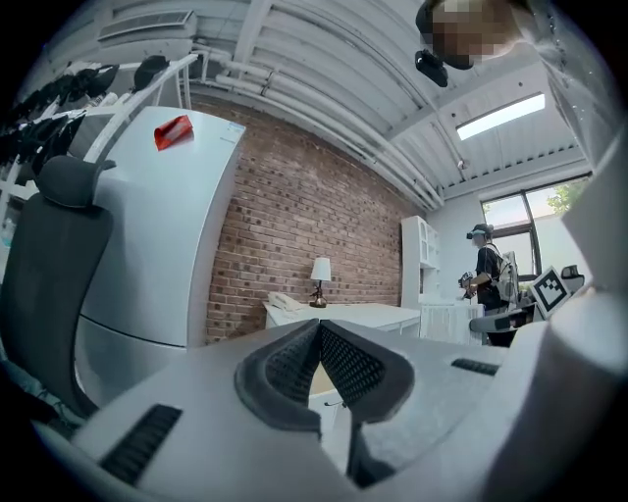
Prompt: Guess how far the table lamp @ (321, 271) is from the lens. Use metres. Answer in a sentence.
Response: The camera depth at the table lamp @ (321, 271) is 1.089 meters.

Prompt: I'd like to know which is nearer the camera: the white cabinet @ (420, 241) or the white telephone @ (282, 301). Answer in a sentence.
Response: The nearer to the camera, of the white cabinet @ (420, 241) and the white telephone @ (282, 301), is the white telephone.

